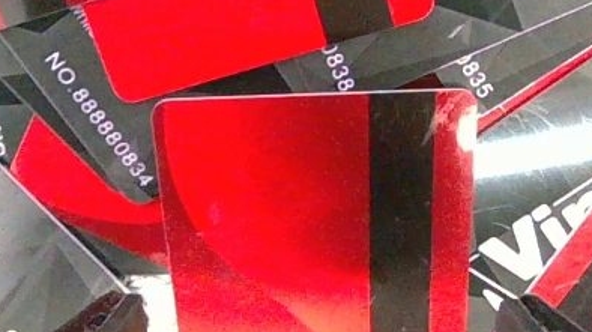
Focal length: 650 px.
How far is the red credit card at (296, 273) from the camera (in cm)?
11.9
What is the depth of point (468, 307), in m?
0.12
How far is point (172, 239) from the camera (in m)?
0.12
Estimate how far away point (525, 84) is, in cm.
11.0
